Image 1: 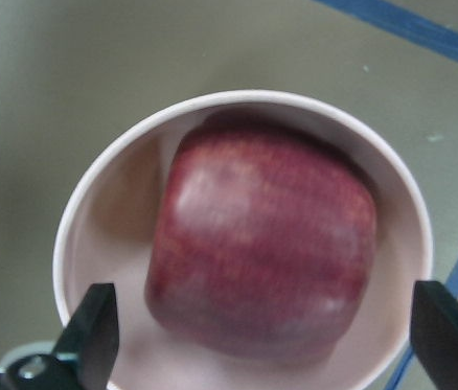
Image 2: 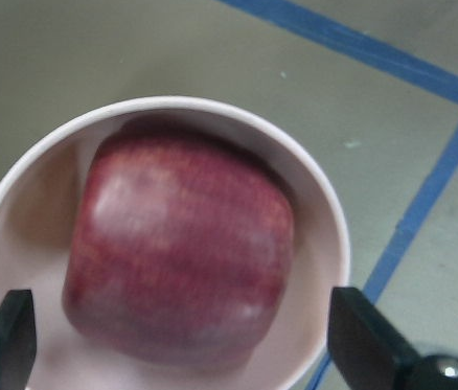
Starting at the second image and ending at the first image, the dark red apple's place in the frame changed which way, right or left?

right

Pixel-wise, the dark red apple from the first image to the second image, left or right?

left

